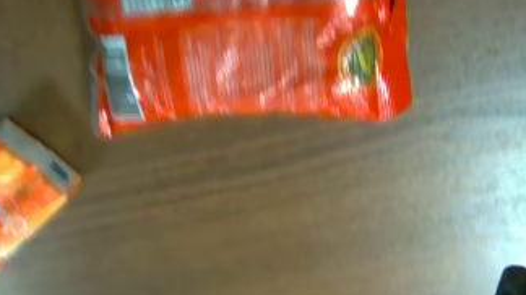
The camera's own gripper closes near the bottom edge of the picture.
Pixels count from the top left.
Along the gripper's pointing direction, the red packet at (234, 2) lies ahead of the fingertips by 0.151 m.
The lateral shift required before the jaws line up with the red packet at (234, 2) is 0.002 m to the left.
